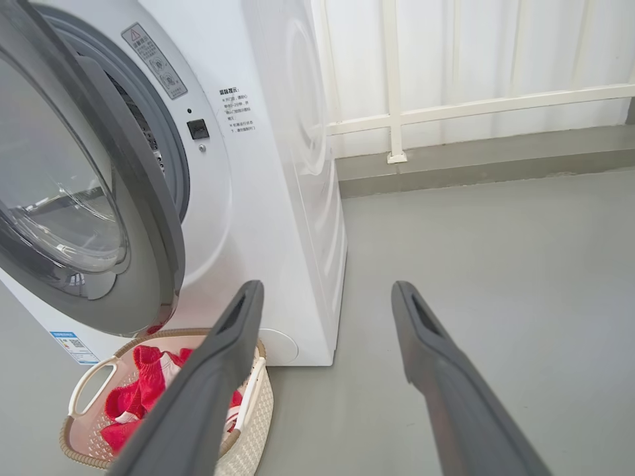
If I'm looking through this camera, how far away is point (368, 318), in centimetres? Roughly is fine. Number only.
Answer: 70
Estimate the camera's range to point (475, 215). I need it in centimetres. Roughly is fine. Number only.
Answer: 96
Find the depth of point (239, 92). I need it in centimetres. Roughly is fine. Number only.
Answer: 35
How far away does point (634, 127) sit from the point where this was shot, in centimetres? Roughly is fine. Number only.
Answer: 112
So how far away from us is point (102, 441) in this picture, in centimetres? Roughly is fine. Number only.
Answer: 49
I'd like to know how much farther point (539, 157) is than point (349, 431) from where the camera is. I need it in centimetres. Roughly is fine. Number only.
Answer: 55
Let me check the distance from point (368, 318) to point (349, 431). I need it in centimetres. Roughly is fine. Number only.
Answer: 24
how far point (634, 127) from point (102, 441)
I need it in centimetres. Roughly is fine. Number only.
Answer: 173
